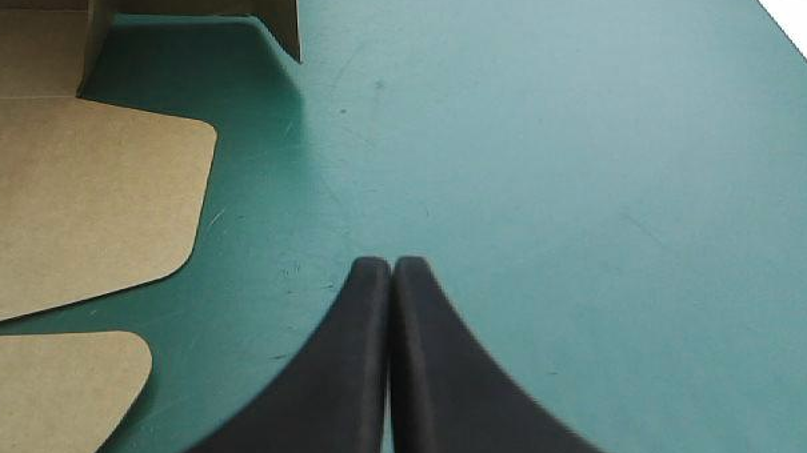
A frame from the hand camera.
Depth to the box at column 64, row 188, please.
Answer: Roughly 14.4 inches.
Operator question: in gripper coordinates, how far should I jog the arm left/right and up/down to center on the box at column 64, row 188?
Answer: 7.0 inches left, 3.4 inches down.
